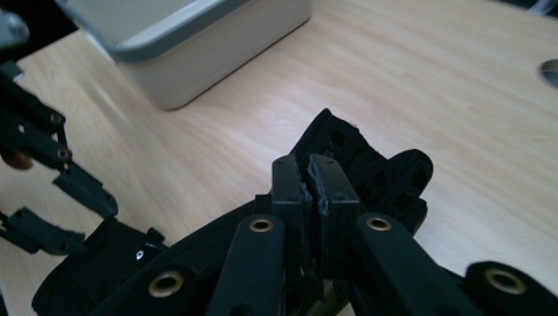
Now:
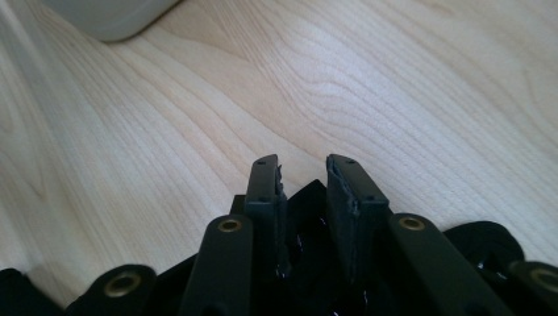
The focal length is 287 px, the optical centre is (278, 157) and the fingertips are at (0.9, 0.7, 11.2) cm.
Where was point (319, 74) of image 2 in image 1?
[279, 116]
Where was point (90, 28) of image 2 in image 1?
[162, 102]
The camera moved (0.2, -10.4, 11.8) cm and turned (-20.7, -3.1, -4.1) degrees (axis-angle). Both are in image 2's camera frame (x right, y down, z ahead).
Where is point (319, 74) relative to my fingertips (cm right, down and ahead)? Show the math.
Match in image 1: (279, 116)
Lens distortion: small
Corrected for the turn = (279, 116) rotated by (20.7, 3.1, 4.1) degrees = (303, 0)
Parallax in y = 0 - 74 = -74 px
Pixels from centre = 0 - 157 = -157 px
Depth = (focal length * move down - pixels from centre * move ahead) / parallax = (287 * (-10.4) - (-157) * 11.8) / (-74) = (-2984.8 - (-1852.6)) / (-74) = -1132.2 / (-74) = 15.3 cm
Right of the camera = (x - centre x) * depth / focal length = (319 - 278) * 15.3 / 287 = 2.2 cm
Down from the camera = (y - centre y) * depth / focal length = (74 - 157) * 15.3 / 287 = -4.4 cm
Offset = (right, down, depth) - fingertips = (2.2, -4.4, 15.3) - (0.9, 0.7, 11.2) = (1.3, -5.1, 4.1) cm
Is that point where the fingertips would close? no
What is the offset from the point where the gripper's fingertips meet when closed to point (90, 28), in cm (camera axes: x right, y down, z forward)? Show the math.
Match in image 1: (162, 102)
Lens distortion: small
Corrected for the turn = (162, 102) rotated by (20.7, 3.1, 4.1) degrees = (172, -26)
Parallax in x = 172 - 90 = 82 px
Pixels from centre = 172 - 278 = -106 px
Depth = (focal length * move right - pixels from centre * move ahead) / parallax = (287 * 0.2 - (-106) * 11.8) / 82 = (57.4 - (-1250.8)) / 82 = 1308.2 / 82 = 16.0 cm
Right of the camera ≈ -10.6 cm
Down from the camera ≈ -7.3 cm
Offset = (right, down, depth) - fingertips = (-10.6, -7.3, 16.0) - (0.9, 0.7, 11.2) = (-11.5, -8.0, 4.8) cm
Is that point where the fingertips would close? no
